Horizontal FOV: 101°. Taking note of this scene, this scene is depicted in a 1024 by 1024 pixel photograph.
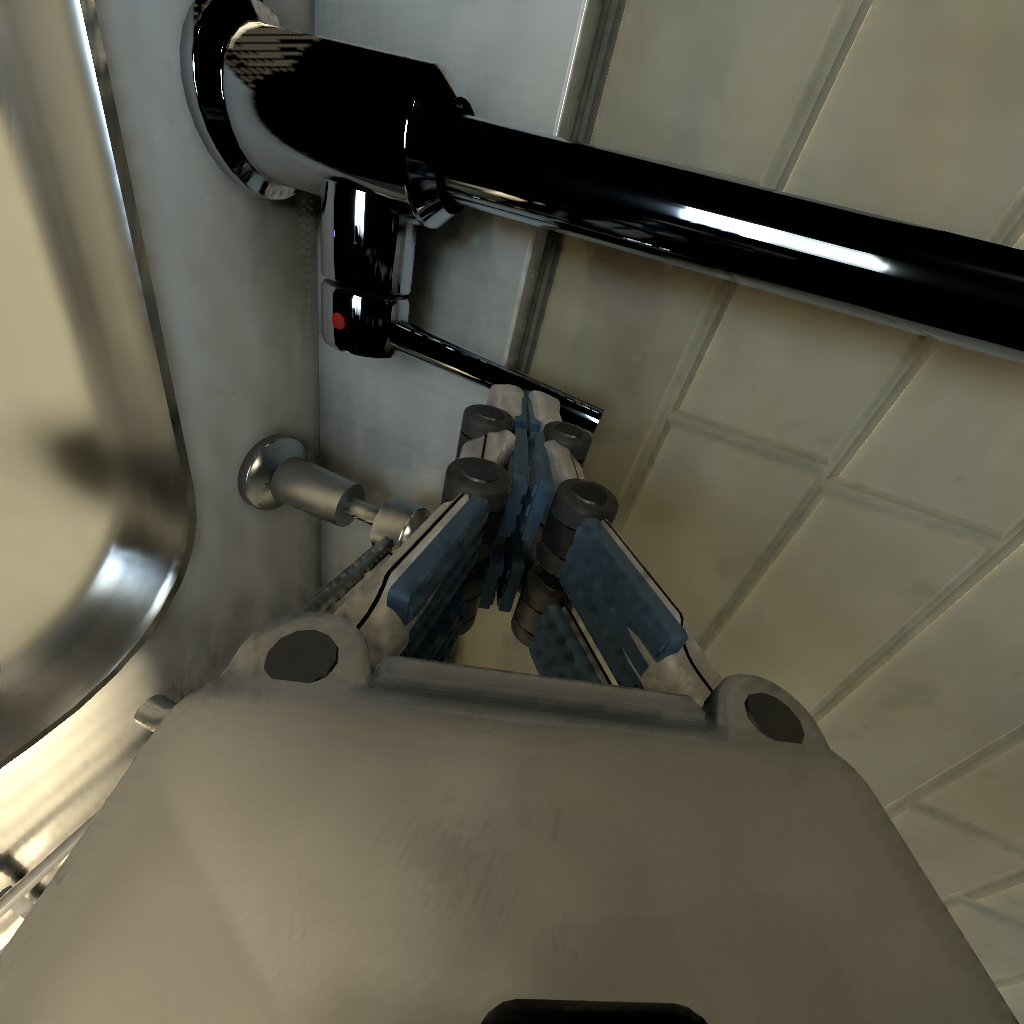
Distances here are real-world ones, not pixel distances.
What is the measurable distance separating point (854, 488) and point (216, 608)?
322 millimetres

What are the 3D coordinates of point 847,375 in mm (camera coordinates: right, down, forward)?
(135, -55, 170)

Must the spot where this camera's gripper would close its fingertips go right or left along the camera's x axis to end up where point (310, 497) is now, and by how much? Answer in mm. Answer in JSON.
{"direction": "left", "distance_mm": 100}

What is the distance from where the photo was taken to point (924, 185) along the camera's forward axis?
0.140 metres

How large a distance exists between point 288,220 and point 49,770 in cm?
25.1

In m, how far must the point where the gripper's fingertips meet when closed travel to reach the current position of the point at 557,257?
0.106

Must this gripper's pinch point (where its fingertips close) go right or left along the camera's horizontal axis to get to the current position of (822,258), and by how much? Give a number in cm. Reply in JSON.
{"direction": "right", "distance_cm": 8.2}

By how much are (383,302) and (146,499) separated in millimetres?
141

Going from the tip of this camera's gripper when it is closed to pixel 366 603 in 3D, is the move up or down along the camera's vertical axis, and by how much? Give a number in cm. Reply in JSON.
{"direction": "down", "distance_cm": 2.9}

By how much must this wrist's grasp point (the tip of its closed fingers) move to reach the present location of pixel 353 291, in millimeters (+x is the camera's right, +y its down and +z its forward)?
(-58, -67, 8)

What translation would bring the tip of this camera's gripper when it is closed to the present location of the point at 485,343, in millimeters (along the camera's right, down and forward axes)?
(-12, -63, 45)

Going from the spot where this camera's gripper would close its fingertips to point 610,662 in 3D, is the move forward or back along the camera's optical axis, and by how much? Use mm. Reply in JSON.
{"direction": "back", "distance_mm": 67}

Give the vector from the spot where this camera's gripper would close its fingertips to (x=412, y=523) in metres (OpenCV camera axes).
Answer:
(-0.047, 0.020, 0.053)

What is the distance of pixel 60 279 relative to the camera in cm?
14.1

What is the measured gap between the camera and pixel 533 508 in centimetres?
10.4

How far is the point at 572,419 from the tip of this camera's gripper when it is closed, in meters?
0.033

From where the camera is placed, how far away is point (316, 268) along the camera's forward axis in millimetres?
204

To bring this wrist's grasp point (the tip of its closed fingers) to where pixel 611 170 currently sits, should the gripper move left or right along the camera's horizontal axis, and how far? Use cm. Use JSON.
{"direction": "right", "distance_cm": 2.8}

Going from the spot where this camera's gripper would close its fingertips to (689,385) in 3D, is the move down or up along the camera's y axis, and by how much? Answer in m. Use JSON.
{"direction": "up", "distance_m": 0.043}

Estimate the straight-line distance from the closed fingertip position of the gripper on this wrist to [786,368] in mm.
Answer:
126
